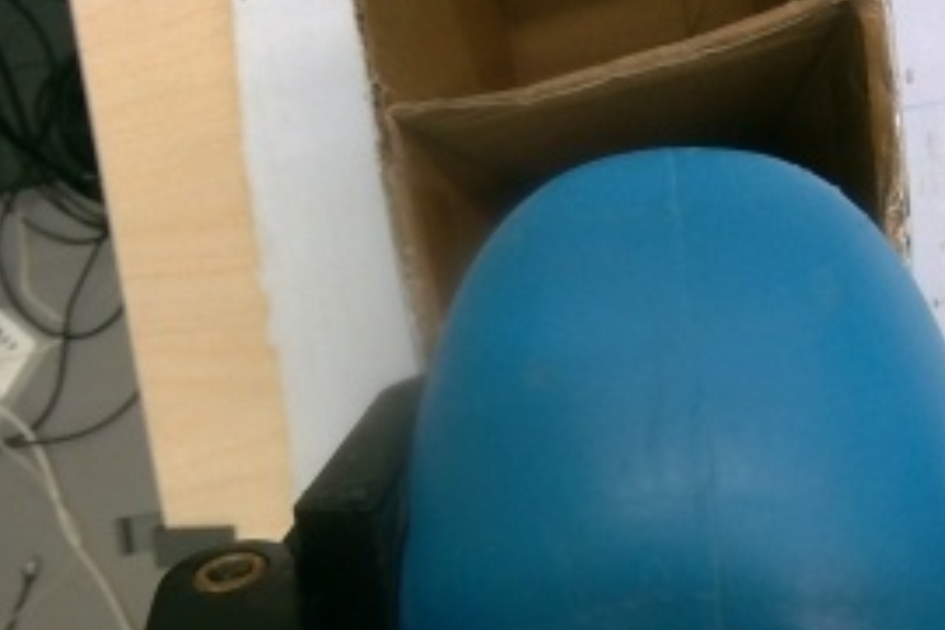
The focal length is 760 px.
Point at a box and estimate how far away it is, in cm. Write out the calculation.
Location: (743, 54)
Edge pixels: (383, 154), (891, 74)
Apparent size = sqrt((891 - 383)^2 + (154 - 74)^2) = 514 px
True size ≈ 9.9 cm
Distance = focal length * true size / apparent size = 760 * 9.9 / 514 = 14.6 cm
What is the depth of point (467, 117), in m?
0.15
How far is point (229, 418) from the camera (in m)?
0.36
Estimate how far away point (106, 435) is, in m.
1.05
